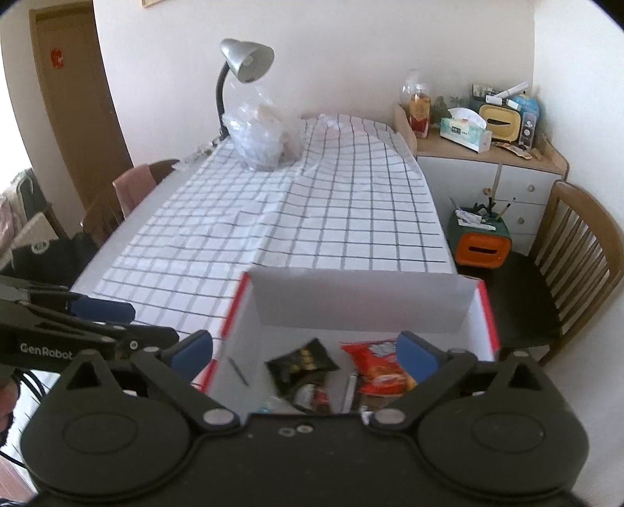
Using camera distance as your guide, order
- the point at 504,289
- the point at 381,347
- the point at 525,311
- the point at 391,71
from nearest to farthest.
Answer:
the point at 381,347, the point at 525,311, the point at 504,289, the point at 391,71

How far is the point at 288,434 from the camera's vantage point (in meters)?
0.052

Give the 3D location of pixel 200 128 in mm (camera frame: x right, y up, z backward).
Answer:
(-457, 593, -1084)

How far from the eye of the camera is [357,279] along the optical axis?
0.319m

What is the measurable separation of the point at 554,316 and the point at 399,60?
1.024 meters

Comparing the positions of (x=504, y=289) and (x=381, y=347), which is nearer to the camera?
(x=381, y=347)

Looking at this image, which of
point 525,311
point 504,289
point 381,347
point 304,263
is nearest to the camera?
point 381,347

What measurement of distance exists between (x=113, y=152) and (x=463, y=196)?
2.731 m

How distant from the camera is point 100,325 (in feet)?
0.389

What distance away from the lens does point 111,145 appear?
2037 millimetres

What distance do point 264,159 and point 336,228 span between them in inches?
13.68

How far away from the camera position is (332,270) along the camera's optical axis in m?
0.318

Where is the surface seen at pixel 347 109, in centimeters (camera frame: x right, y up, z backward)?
(15.4, 60.0, -98.4)

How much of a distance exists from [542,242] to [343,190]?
78.2 centimetres

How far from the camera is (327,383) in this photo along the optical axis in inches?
13.02

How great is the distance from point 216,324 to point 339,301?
191mm

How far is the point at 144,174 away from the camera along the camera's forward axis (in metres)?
0.881

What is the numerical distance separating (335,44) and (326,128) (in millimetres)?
343

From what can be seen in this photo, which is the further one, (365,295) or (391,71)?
(391,71)

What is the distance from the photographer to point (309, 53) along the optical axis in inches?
33.34

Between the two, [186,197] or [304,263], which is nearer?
[304,263]

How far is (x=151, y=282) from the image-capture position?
1.618 ft

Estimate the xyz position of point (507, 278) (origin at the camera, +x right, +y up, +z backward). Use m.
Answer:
(0.663, -0.038, -0.792)
